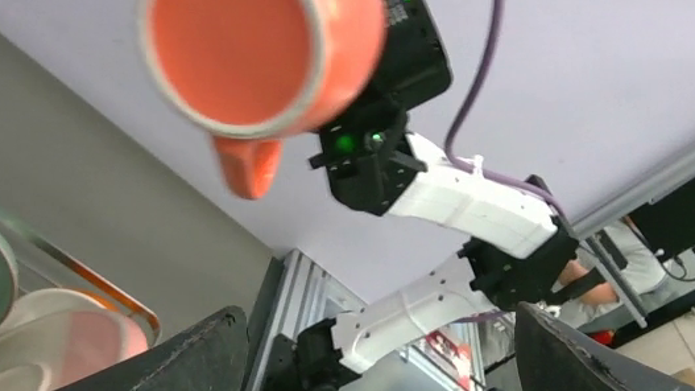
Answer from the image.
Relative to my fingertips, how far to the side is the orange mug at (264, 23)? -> 0.034 metres to the left
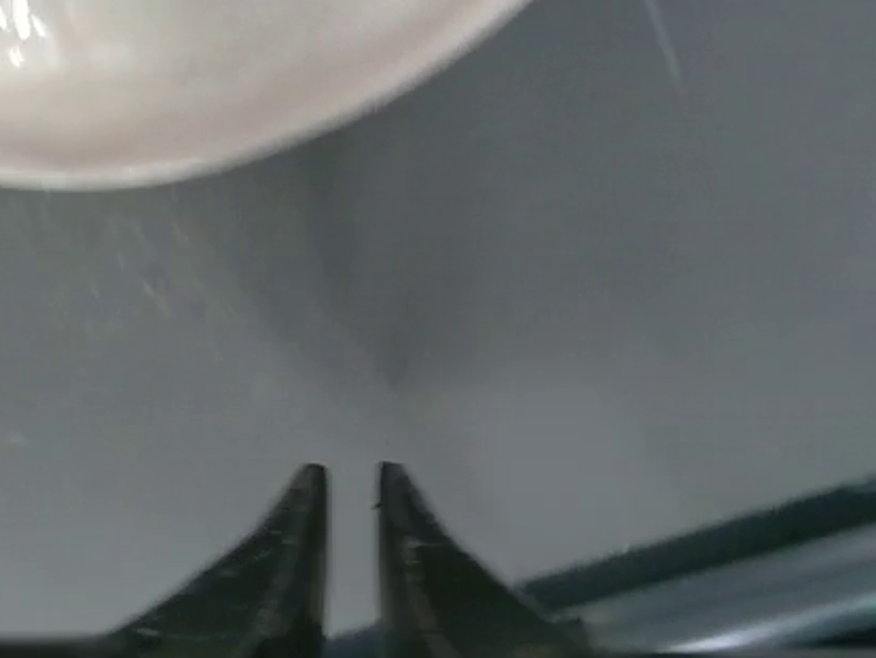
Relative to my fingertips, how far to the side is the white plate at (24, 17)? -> 0.049 metres to the left
